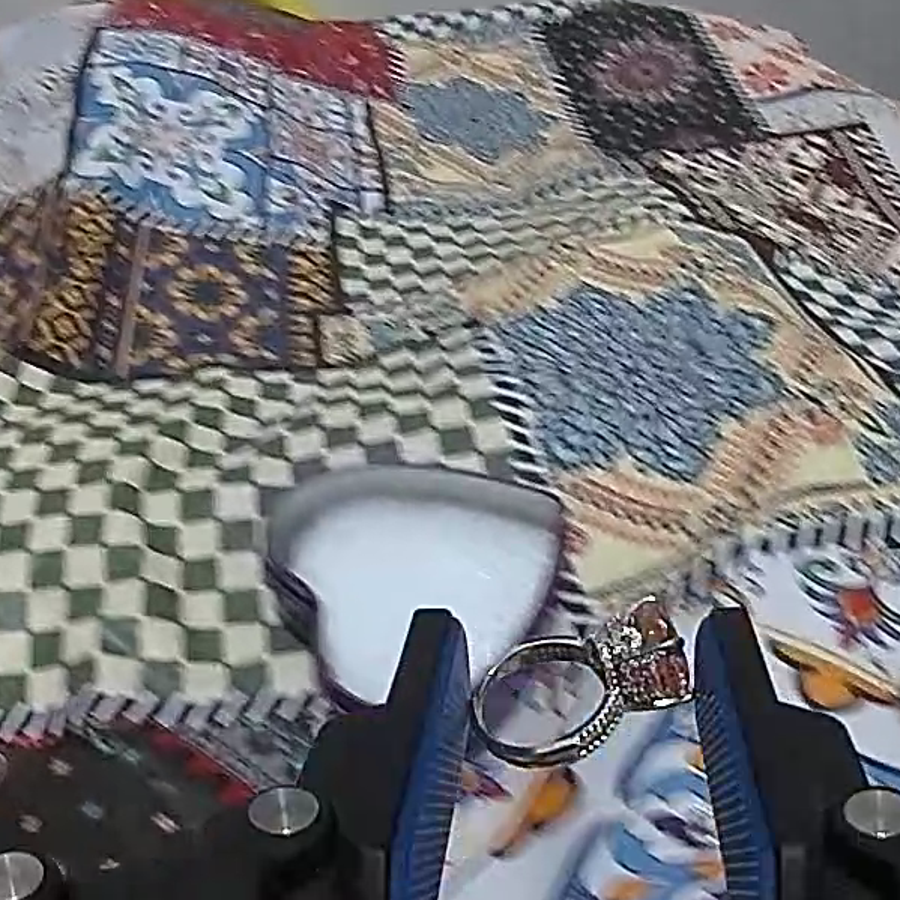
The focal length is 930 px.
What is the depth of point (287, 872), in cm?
7.2
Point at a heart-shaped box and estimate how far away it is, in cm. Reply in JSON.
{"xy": [419, 567], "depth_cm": 29.5}
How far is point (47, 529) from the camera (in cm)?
29.2
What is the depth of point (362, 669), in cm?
25.9
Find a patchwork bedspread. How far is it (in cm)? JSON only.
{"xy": [736, 343], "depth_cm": 41.2}
